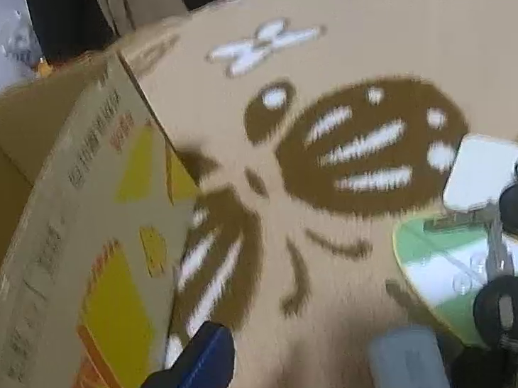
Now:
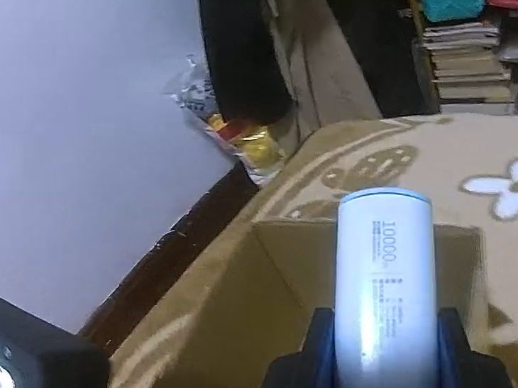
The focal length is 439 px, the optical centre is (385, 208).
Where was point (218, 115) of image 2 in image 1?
[44, 60]
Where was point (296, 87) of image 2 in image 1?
[115, 19]
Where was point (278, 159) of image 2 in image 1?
hidden
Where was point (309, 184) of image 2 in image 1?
hidden
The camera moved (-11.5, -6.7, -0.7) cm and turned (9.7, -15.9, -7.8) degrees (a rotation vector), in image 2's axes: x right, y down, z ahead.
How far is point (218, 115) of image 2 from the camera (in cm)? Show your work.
Same point in image 1: (44, 60)
Lens distortion: too large to triangulate
Depth ≈ 107.7 cm
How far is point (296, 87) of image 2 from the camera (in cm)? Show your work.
Same point in image 1: (115, 19)
Lens distortion: too large to triangulate
Depth ≈ 111.1 cm
